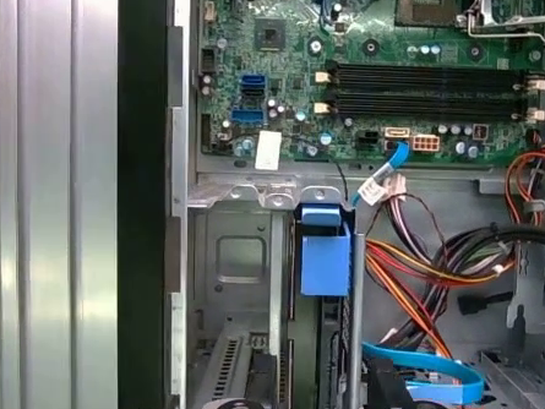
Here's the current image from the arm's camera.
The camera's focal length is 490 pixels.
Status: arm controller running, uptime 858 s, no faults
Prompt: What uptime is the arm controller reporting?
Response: 858 seconds.

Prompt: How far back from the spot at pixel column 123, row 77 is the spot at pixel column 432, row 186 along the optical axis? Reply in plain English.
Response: 6.6 inches.

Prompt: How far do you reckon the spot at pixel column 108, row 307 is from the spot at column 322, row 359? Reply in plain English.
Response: approx 8.7 inches

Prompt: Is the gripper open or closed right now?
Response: I can't tell, because the gripper's fingers aren't clearly visible in this view.

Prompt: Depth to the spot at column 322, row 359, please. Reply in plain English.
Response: The depth is 8.7 inches.

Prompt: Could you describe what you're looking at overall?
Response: This is a view into an opened computer case, with a green circuit board at the top and a metal chassis below it. A bright blue plastic part sits near the middle, and bundles of coloured wires run along the right side. A ridged silver surface fills the left edge.

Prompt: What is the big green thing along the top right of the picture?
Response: A computer motherboard.

